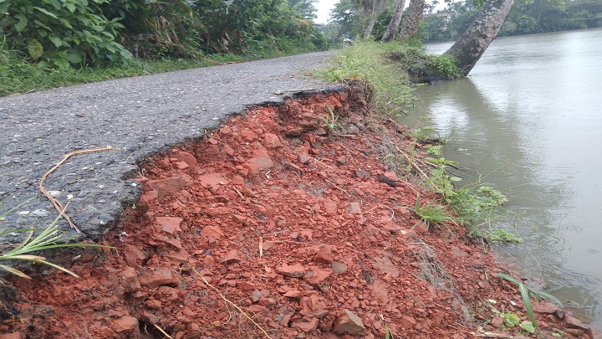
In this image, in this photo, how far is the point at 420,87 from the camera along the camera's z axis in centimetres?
902

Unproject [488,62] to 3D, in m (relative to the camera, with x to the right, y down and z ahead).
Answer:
(4.86, -2.77, 12.12)

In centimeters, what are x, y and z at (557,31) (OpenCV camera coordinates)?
(1434, -772, 2619)

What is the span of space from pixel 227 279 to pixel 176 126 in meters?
1.00

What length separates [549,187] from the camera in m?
3.04

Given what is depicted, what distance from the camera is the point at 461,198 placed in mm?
2678

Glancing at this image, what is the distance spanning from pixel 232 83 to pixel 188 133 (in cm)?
189

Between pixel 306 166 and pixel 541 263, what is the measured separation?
122 centimetres

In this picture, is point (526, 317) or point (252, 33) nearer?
point (526, 317)

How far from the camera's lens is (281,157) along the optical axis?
228 centimetres

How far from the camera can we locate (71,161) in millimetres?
1743

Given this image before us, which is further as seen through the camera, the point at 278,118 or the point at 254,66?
the point at 254,66

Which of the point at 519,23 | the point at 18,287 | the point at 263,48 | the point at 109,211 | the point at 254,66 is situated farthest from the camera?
the point at 519,23

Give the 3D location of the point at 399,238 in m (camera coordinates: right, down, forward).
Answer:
(0.41, 0.29, 1.96)

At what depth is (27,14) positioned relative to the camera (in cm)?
460

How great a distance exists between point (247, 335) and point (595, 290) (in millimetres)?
1565

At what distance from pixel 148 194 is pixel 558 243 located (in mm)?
2002

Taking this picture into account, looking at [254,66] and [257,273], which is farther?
[254,66]

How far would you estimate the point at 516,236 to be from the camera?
250 cm

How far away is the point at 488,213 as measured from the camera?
8.89 feet

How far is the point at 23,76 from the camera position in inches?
165

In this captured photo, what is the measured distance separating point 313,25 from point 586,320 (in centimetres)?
1575

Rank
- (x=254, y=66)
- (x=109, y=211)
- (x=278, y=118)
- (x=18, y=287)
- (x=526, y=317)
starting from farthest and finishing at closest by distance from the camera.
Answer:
1. (x=254, y=66)
2. (x=278, y=118)
3. (x=526, y=317)
4. (x=109, y=211)
5. (x=18, y=287)
